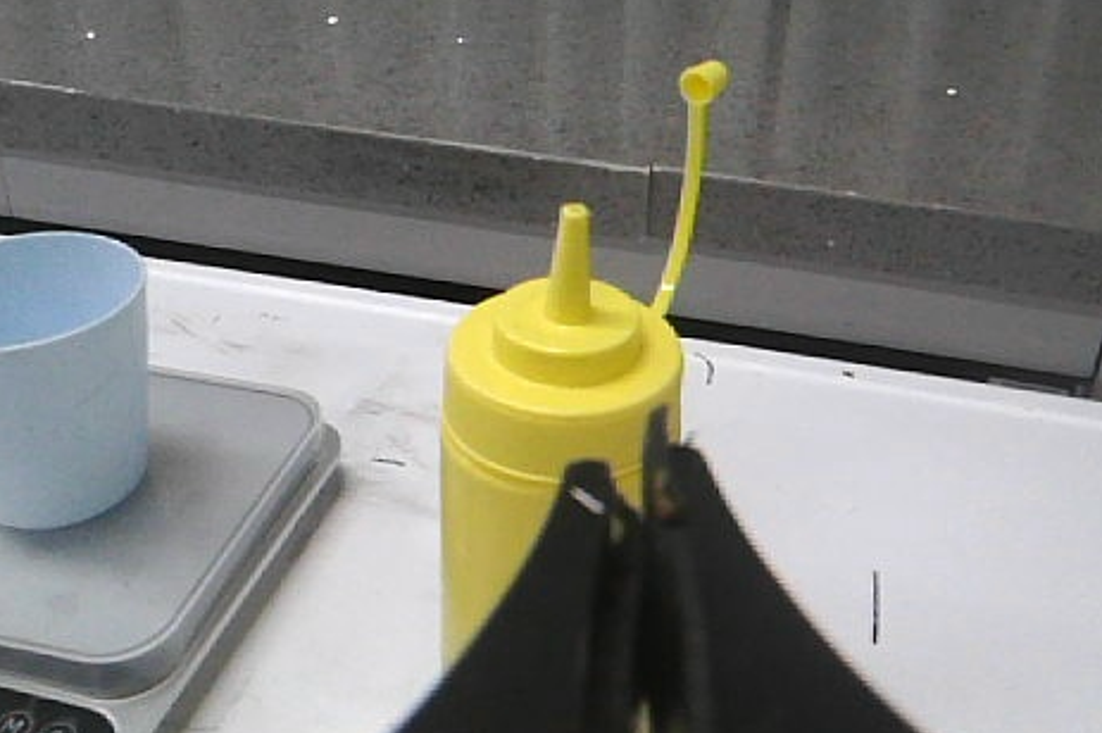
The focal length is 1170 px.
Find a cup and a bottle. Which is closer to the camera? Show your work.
Cup: at (13, 360), depth ≈ 36.2 cm
Bottle: at (562, 365), depth ≈ 28.4 cm
Comparison: 28.4 < 36.2
Closer to the camera: bottle
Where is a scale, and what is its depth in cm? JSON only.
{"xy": [34, 658], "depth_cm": 36.6}
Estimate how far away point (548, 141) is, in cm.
58.5
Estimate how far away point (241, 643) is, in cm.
41.4
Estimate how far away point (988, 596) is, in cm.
45.9
